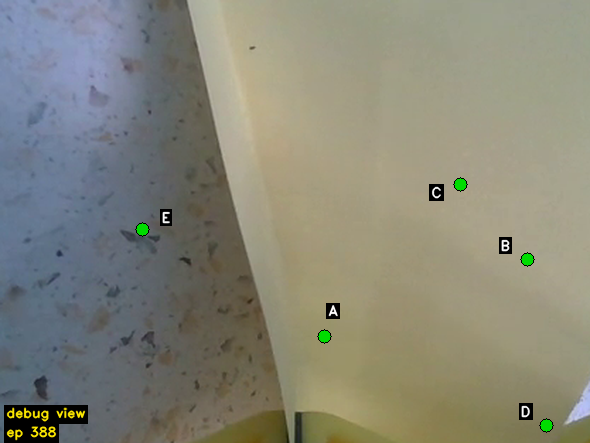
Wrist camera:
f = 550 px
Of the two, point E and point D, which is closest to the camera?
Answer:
point E
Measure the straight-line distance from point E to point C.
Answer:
5.5 centimeters
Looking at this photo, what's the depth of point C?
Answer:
9.8 centimeters
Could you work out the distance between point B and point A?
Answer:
4.1 centimeters
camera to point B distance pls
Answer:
9.9 centimeters
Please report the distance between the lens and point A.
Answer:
11.0 centimeters
